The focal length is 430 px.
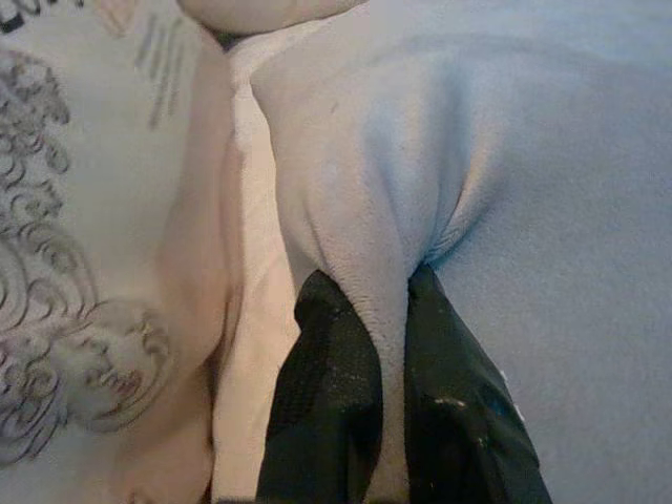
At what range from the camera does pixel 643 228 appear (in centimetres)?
11.0

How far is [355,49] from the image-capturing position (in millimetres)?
158

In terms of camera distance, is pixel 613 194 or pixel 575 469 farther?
pixel 613 194

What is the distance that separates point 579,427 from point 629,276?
0.04 meters

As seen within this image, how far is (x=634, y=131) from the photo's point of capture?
4.85 inches

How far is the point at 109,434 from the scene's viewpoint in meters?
0.21

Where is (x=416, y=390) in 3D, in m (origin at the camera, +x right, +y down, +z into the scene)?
(0.011, 0.020, 0.063)

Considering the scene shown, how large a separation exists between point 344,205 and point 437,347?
3.3 centimetres

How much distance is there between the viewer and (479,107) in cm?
11.6

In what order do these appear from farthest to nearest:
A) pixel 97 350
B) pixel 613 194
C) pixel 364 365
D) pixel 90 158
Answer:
pixel 90 158, pixel 97 350, pixel 613 194, pixel 364 365

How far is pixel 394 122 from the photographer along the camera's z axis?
101 mm

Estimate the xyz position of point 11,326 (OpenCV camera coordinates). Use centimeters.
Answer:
(-14.7, 3.2, 19.0)

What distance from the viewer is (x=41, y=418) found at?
0.18 m

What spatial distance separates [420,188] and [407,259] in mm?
19

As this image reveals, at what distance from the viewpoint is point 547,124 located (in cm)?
11.9

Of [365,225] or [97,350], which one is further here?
[97,350]

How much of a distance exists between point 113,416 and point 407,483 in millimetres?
192

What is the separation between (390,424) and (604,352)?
2.23 inches

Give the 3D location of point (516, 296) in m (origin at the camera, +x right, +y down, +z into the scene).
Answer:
(0.041, 0.010, 0.100)

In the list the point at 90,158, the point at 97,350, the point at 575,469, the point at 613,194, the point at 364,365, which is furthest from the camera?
the point at 90,158

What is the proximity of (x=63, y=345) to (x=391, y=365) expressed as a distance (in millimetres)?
199

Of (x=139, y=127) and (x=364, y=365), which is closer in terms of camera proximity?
(x=364, y=365)

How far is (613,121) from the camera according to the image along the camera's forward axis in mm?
126
